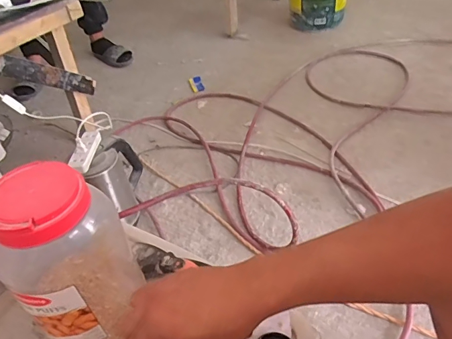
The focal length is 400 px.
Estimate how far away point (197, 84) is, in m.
1.680
